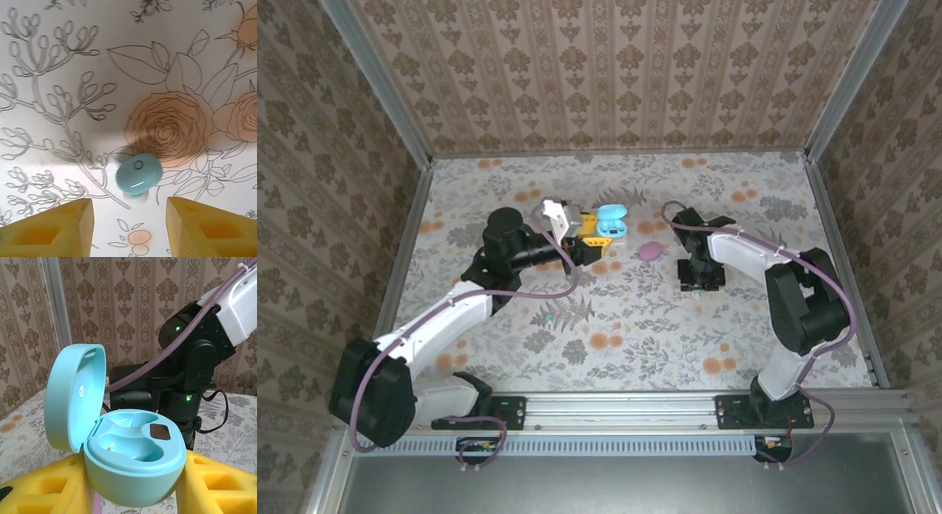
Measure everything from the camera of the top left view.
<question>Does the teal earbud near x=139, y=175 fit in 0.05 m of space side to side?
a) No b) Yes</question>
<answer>b) Yes</answer>
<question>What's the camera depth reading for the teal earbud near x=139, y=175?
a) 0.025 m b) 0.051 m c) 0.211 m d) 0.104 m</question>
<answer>d) 0.104 m</answer>
